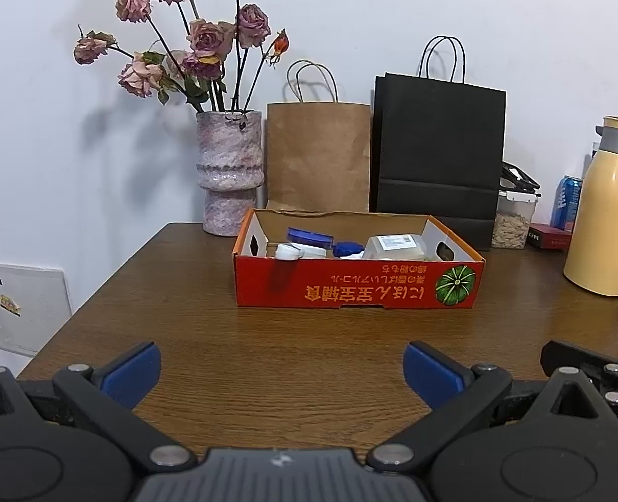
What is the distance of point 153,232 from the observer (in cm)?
84.0

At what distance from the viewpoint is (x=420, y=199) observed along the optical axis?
0.698 metres

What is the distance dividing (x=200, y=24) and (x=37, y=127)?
567 millimetres

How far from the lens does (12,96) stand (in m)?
0.702

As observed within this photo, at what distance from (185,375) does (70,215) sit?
0.711m

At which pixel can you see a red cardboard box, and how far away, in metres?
[359,285], 0.468 metres

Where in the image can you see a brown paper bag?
[318, 155]

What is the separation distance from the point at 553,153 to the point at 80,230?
3.916 feet

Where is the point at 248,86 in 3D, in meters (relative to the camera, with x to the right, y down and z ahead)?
(-0.120, -0.340, 0.730)

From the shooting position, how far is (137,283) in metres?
0.515

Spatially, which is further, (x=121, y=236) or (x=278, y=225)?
(x=121, y=236)

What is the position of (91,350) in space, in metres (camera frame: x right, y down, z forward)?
(-0.236, 0.109, 0.357)

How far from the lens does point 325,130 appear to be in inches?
27.78

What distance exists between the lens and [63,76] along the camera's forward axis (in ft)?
2.297

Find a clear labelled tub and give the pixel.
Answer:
(395, 244)

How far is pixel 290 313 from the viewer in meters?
0.465

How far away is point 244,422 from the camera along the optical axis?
0.291 m

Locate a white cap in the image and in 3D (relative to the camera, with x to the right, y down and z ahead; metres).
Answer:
(288, 251), at (-0.022, 0.000, 0.405)

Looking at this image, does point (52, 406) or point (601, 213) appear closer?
point (52, 406)

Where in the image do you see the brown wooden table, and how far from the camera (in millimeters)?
(285, 344), 402 millimeters

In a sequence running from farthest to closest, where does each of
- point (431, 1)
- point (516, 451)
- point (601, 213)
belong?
point (431, 1), point (601, 213), point (516, 451)

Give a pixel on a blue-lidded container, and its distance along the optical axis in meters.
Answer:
(309, 237), 0.514 meters

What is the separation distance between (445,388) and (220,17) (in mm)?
807
